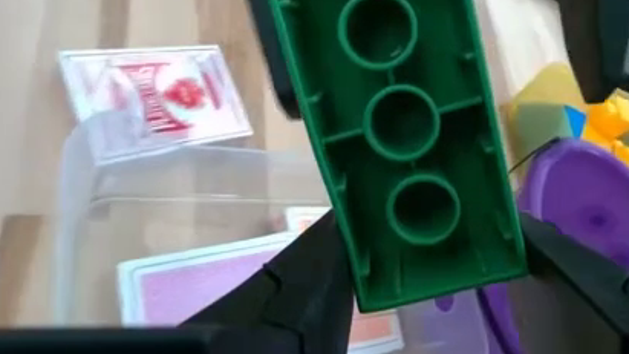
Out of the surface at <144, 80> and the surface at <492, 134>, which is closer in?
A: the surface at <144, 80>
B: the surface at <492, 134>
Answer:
B
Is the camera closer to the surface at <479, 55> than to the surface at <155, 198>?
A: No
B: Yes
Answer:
B
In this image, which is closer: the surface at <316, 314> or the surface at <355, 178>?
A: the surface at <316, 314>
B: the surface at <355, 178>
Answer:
A
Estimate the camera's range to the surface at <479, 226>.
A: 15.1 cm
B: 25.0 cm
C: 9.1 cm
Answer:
C
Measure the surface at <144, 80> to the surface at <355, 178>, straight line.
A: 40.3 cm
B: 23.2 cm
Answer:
B
